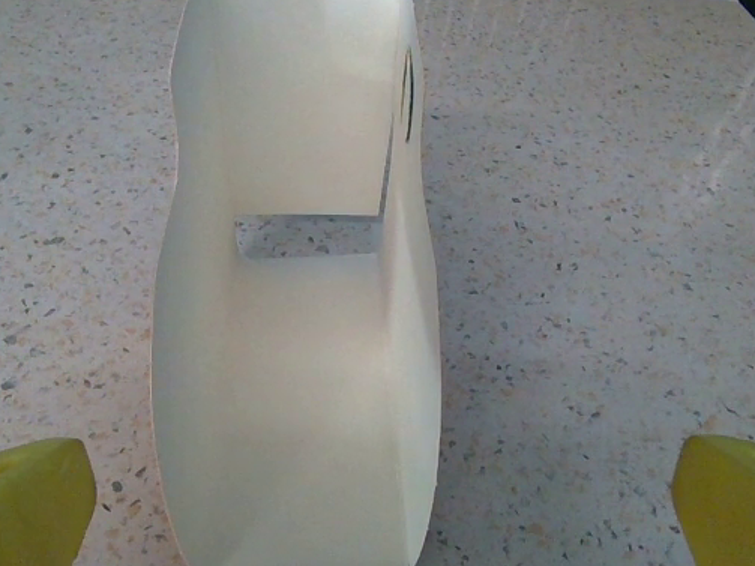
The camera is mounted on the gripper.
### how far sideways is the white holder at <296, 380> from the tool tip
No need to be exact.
Left by 3 cm

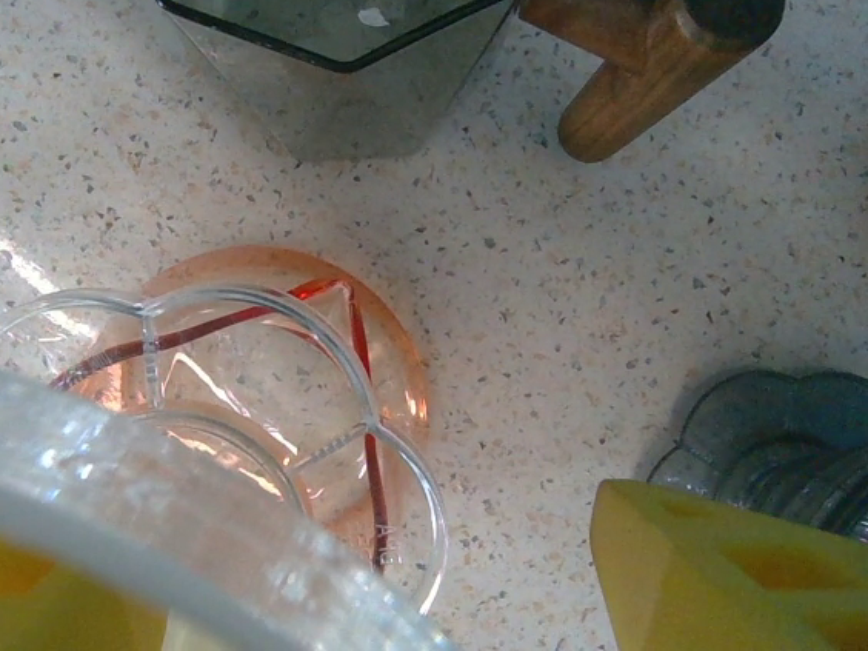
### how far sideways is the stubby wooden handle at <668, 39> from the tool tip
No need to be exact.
Right by 5 cm

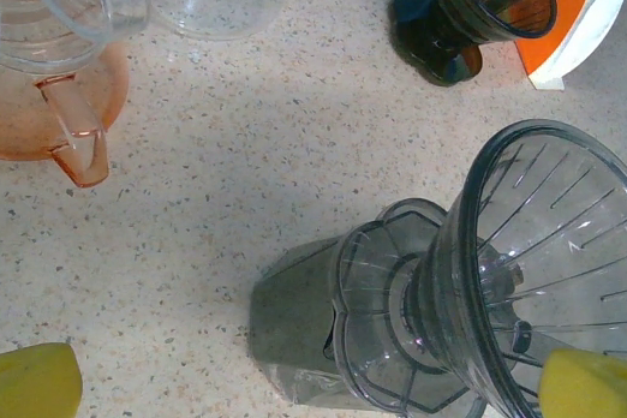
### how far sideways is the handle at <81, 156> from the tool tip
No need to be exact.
Left by 9 cm

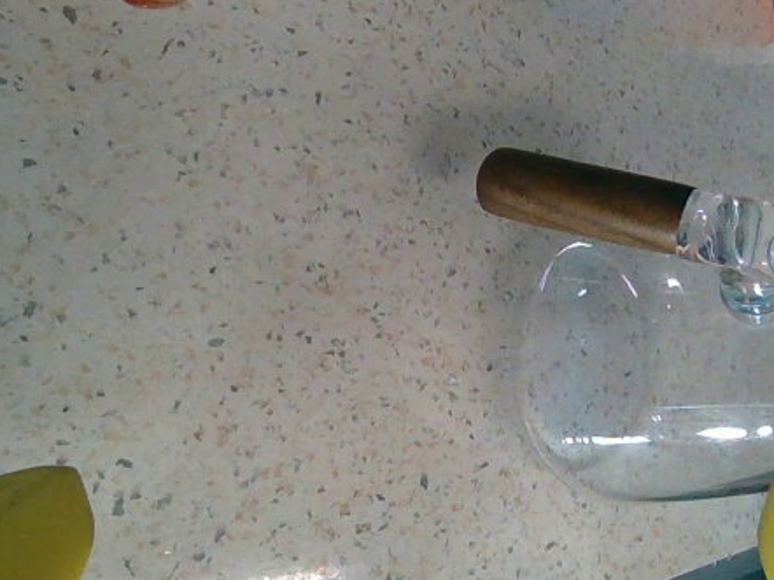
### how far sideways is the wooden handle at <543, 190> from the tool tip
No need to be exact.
Right by 3 cm

